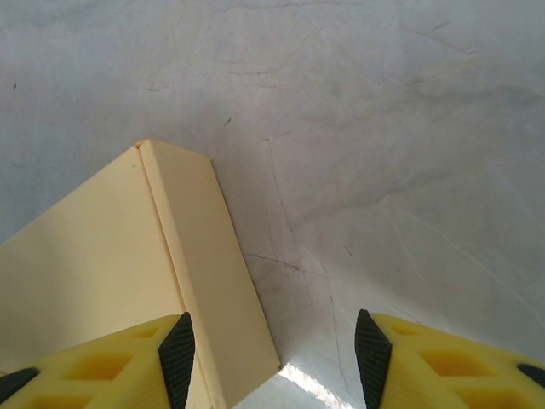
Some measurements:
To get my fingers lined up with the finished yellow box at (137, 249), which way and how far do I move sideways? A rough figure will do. 0.05 metres to the left.
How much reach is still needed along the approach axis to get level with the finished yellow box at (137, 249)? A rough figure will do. 0.04 metres.
